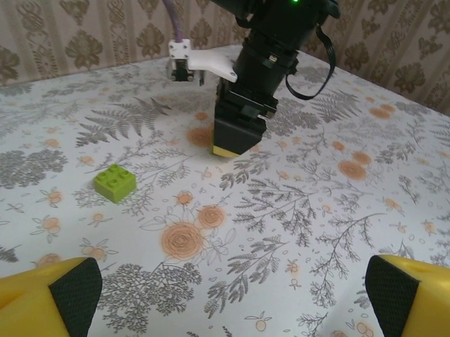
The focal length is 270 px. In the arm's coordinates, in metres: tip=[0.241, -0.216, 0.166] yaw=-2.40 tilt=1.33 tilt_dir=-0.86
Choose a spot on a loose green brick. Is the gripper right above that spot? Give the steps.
Loose green brick: at (114, 182)
Spot straight below the gripper: below the image
Offset right in the image ~ -0.106 m
Offset up in the image ~ 0.160 m
Image right, in the arm's axes = (cos(yaw), sin(yaw)) = (cos(-2.40), sin(-2.40)) = (-0.737, -0.675)
Image up, in the arm's axes = (-sin(yaw), cos(yaw)) = (0.675, -0.737)
Move = offset right * image right + offset up * image up = -0.106 * (-0.737, -0.675) + 0.160 * (0.675, -0.737) = (0.186, -0.046) m
Goal = tip + move = (0.241, -0.216) + (0.186, -0.046) = (0.427, -0.262) m
Length of the move = sqrt(0.186**2 + (-0.046)**2) = 0.192 m
Lined up (within 0.02 m)? 0.192 >= 0.02, so no
